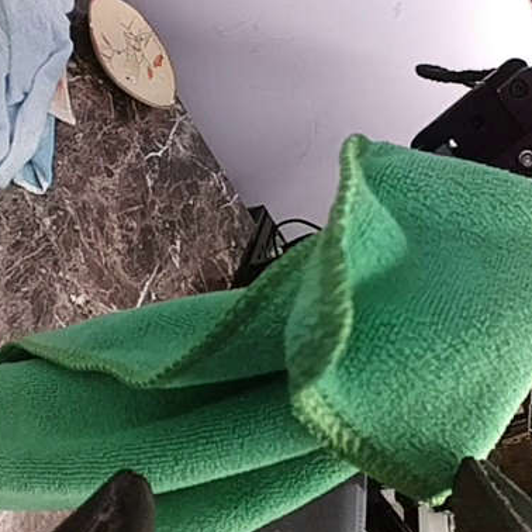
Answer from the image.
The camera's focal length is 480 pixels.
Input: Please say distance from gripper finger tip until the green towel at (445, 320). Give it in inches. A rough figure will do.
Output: 2 in
